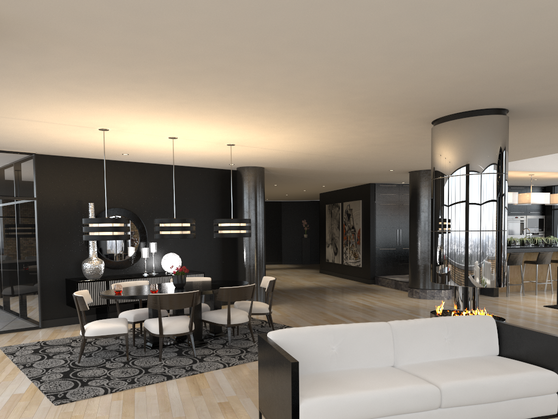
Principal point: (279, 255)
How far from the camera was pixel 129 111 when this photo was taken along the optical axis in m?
4.89

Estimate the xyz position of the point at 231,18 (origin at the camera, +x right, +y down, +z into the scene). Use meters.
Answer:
(-0.27, -1.36, 2.77)

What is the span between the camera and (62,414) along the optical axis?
4.03 metres

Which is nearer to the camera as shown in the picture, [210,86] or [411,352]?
[411,352]

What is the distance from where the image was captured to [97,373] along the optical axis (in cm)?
510

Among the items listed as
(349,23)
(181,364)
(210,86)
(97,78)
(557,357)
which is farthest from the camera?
(181,364)

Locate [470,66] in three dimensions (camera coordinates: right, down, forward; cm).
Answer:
(145, -143, 364)

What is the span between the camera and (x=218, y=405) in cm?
420

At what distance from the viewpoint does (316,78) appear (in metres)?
3.89

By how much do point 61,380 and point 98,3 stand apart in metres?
3.70

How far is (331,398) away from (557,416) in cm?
176

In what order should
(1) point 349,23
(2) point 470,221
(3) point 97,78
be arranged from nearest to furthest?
(1) point 349,23, (3) point 97,78, (2) point 470,221

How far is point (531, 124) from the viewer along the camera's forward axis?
5698 mm

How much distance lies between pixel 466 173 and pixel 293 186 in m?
9.00

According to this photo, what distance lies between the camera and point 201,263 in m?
9.37

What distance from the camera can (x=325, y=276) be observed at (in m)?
15.4

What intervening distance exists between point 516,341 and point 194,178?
6.80 metres

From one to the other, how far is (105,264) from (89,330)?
2848 millimetres

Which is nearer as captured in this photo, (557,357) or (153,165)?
(557,357)

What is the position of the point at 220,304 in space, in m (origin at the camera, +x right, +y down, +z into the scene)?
(-0.82, 0.69, 6.78)

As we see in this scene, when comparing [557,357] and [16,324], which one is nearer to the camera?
[557,357]

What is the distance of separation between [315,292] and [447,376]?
27.3 ft

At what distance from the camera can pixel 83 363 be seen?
5506 millimetres
